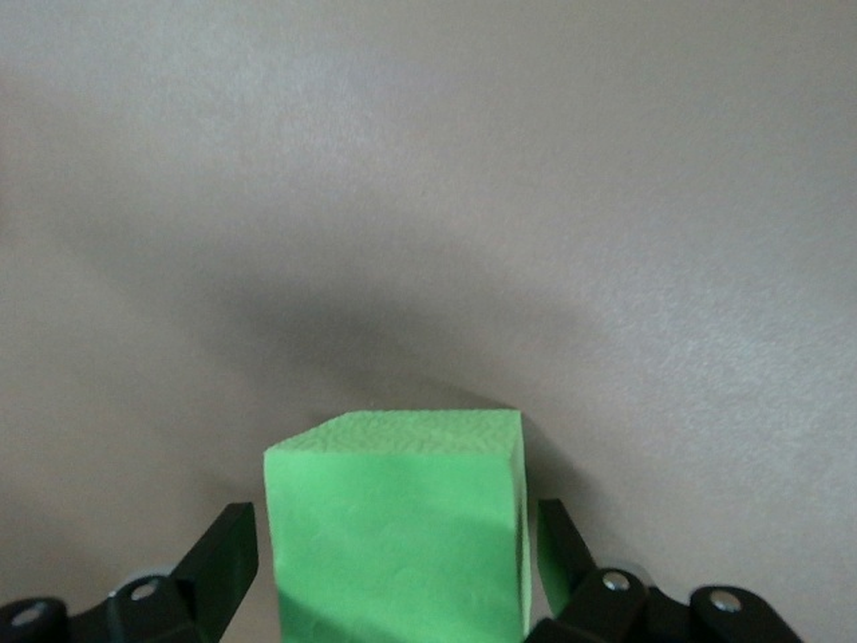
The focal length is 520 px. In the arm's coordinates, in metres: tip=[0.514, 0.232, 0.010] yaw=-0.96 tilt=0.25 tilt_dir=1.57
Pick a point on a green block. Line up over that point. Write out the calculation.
Green block: at (397, 536)
Where the gripper would land: (397, 512)
Offset right in the picture ≈ 0.014 m
Offset up in the picture ≈ 0.011 m, after correcting for the viewing angle (in raw pixels, the point is below the landing spot)
Picture right, in the arm's axes = (cos(yaw), sin(yaw)) = (cos(-0.96), sin(-0.96)) = (0.574, -0.819)
Picture up, in the arm's axes = (-sin(yaw), cos(yaw)) = (0.819, 0.574)
Move = offset right * picture right + offset up * picture up = 0.014 * (0.574, -0.819) + 0.011 * (0.819, 0.574) = (0.017, -0.005) m
Target = tip + move = (0.514, 0.232) + (0.017, -0.005) = (0.531, 0.227) m
Distance to move = sqrt(0.017^2 + (-0.005)^2) = 0.018 m
Lined up already (within 0.02 m)? 0.018 < 0.02, so yes
